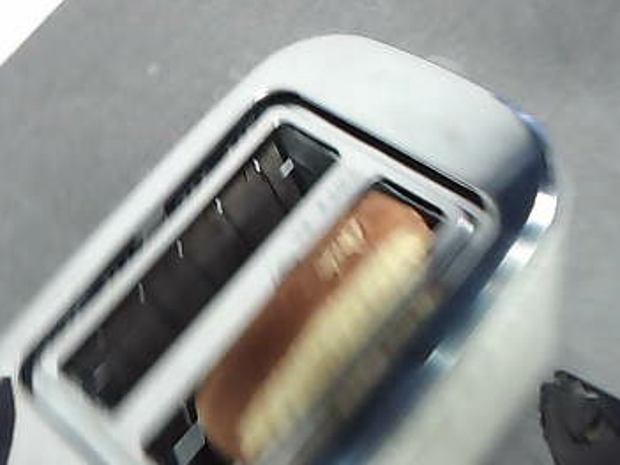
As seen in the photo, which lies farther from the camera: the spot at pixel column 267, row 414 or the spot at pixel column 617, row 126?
the spot at pixel column 617, row 126

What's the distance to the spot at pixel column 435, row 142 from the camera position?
315 millimeters

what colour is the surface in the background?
It's grey.

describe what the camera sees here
A slightly blurry close-up of a two-slot toaster on a grey surface, with a brown and cream piece of bread in one slot and the other slot empty.

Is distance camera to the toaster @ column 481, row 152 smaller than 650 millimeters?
yep

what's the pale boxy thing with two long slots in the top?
a toaster

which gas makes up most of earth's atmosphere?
nitrogen

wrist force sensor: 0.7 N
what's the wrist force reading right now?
0.7 N

